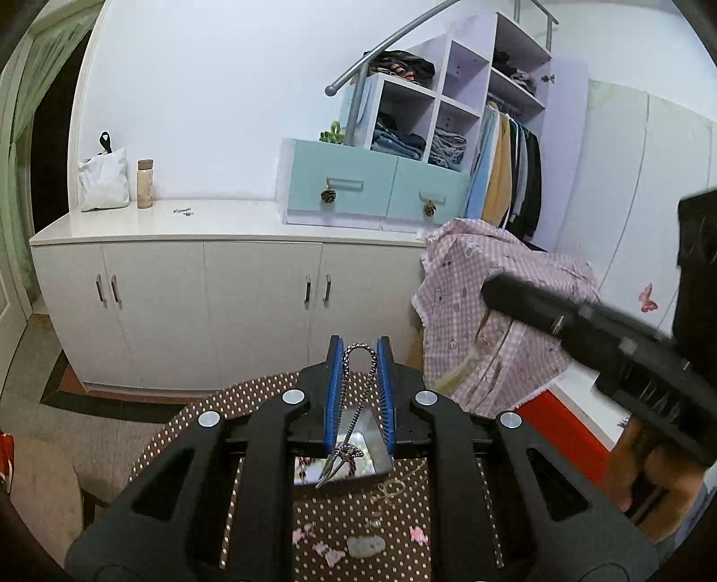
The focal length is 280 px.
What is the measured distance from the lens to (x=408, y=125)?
101.9 cm

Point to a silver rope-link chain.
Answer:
(354, 381)

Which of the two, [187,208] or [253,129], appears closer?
[187,208]

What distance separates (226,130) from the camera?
3.065 ft

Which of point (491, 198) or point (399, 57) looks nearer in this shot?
point (399, 57)

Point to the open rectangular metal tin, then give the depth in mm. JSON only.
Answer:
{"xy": [372, 448], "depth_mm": 293}

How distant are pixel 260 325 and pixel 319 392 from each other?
88.9 centimetres

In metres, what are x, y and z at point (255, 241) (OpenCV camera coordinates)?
(-0.306, -0.101, 0.769)

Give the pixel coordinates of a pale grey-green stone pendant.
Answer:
(366, 546)

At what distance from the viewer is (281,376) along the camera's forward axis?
402 millimetres

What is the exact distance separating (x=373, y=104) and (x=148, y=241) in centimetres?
83.0

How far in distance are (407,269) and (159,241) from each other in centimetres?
84.1

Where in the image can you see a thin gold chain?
(392, 486)

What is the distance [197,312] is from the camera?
2.584 ft

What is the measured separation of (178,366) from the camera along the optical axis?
2.777ft

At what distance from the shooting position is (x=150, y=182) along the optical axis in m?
0.813

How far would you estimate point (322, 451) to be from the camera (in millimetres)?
64

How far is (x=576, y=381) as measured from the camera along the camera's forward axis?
90.9 centimetres

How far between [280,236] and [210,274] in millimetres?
247

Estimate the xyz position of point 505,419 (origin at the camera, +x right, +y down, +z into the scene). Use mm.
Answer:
(41, 41, 64)
